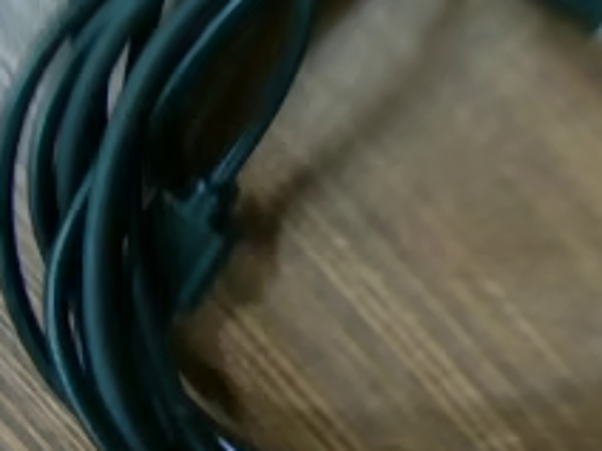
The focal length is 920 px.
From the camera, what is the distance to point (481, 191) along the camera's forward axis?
142mm

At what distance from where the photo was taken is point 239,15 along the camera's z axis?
136 millimetres

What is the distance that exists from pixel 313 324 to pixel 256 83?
4.0cm

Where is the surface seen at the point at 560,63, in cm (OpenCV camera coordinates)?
(4.0, -2.5, 13.6)

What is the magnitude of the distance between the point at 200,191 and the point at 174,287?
16 millimetres

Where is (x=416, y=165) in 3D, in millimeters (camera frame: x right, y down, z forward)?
(18, -9, 143)

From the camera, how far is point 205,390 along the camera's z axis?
0.157 meters

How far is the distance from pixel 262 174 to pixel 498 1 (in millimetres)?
46

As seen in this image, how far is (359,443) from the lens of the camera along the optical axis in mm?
152

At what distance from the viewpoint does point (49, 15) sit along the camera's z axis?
6.04 inches

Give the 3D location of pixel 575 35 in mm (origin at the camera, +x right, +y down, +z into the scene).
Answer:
(42, -29, 135)

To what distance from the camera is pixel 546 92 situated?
0.137m

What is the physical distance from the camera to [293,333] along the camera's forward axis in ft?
0.499

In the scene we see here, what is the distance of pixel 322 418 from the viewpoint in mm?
153

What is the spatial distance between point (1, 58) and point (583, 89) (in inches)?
3.66

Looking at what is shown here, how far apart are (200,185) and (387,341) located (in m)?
0.038

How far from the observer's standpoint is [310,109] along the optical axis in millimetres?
146

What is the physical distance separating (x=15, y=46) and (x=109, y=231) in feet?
0.126
